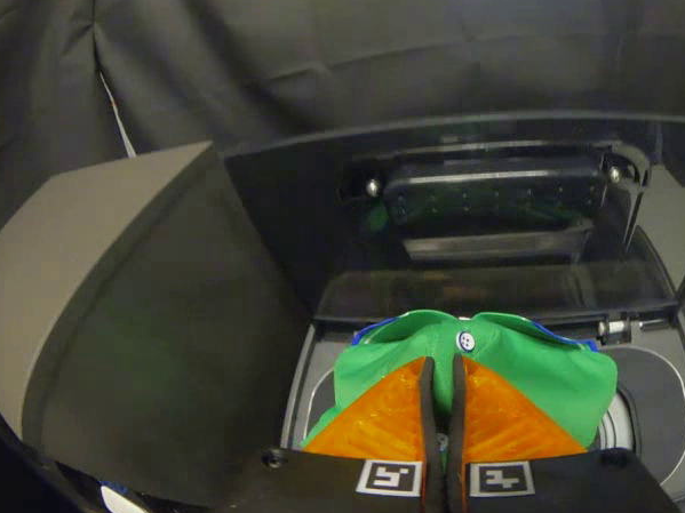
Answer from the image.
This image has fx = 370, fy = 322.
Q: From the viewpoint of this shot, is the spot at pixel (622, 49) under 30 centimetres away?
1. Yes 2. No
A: 2
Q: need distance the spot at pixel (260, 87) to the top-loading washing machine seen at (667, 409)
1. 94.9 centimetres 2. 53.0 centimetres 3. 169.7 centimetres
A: 1
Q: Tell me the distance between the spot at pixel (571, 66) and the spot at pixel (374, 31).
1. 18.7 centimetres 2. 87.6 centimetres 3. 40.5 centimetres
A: 3
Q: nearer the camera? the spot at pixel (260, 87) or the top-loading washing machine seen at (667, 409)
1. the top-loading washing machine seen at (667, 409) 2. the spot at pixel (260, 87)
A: 1
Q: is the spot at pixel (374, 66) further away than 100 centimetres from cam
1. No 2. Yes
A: 1
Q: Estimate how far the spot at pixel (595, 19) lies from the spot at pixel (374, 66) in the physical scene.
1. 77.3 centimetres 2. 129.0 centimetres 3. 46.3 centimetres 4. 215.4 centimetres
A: 3
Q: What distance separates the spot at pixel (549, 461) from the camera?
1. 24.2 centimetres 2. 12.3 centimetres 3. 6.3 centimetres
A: 3
